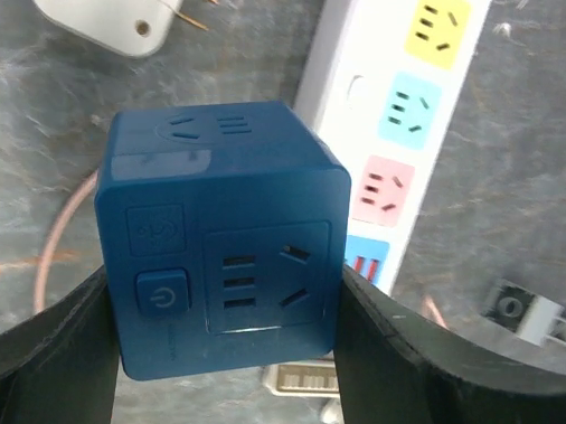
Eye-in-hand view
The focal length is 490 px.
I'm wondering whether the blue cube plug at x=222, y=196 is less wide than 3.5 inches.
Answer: Yes
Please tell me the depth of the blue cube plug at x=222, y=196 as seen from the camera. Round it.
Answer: Around 4 inches
